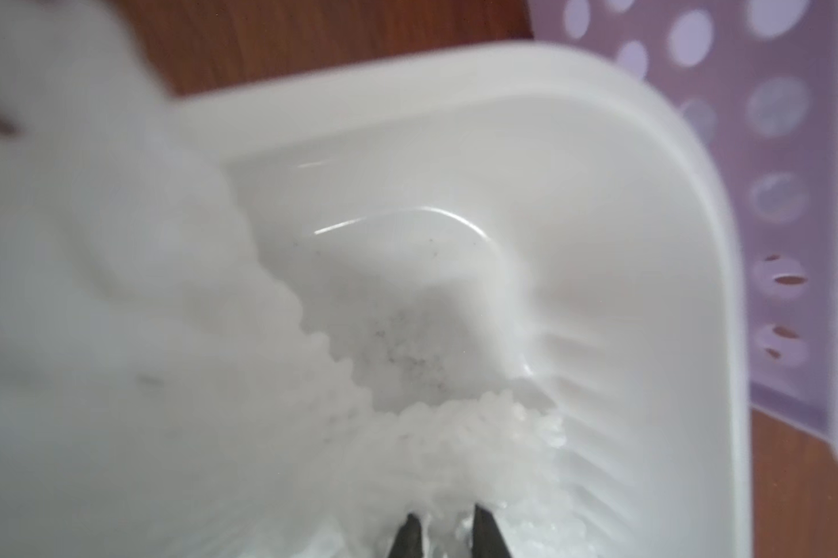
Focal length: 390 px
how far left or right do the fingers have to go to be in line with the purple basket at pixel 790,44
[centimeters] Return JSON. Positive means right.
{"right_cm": 4.8}
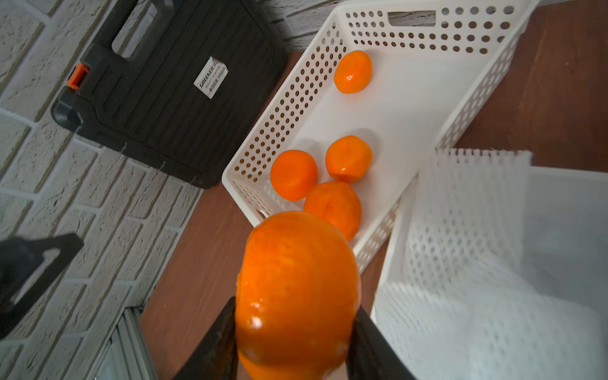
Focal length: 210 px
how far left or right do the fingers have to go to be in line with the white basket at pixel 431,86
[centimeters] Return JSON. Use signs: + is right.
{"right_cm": 18.3}
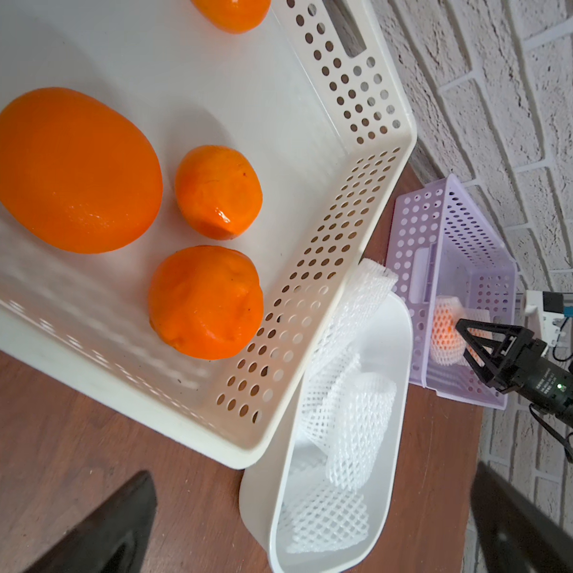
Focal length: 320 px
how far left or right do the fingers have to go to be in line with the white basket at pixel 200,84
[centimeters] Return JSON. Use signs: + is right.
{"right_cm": -9.1}
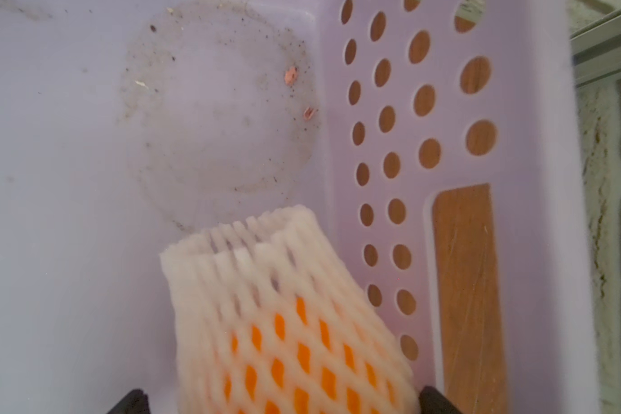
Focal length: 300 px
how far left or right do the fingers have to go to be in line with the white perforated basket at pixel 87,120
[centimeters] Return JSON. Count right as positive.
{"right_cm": -6.8}
